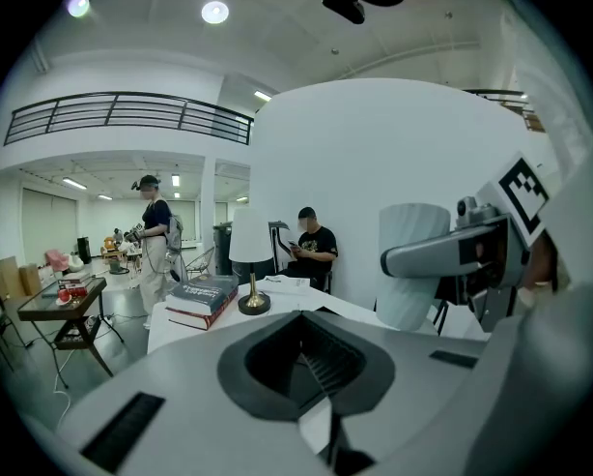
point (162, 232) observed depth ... 1.2 m
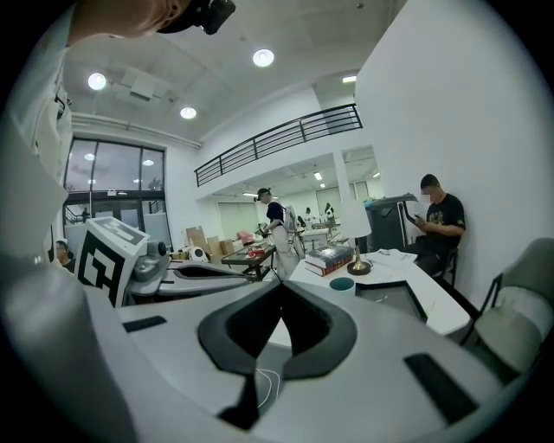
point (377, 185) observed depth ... 5.6 m
